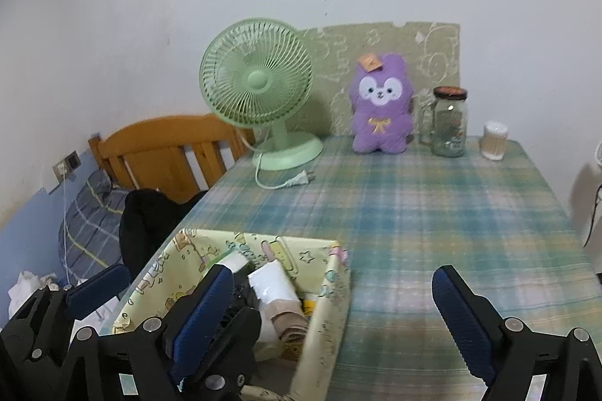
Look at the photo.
If the green desk fan drifted to the left in the image and the purple plush toy didn't move, would the two get closer horizontally?
1: yes
2: no
2
To place a cup beside the green desk fan on the side away from the purple plush toy, should it go right or left of the green desk fan in the image?
1: right
2: left
2
